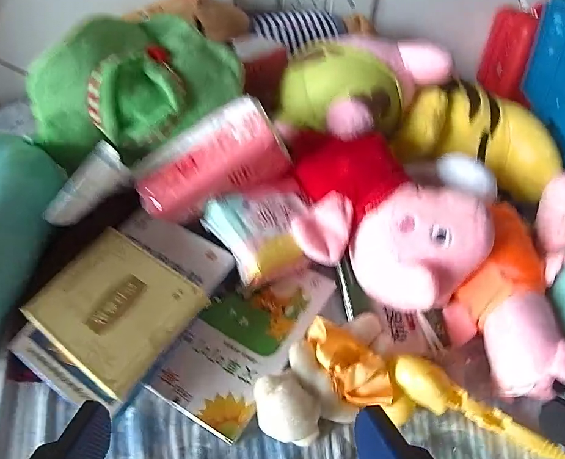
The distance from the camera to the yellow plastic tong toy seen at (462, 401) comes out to 9.1 inches.
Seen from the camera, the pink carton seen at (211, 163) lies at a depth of 10.9 inches.
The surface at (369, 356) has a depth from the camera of 9.7 inches.
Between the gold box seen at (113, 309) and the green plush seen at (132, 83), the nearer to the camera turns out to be the gold box.
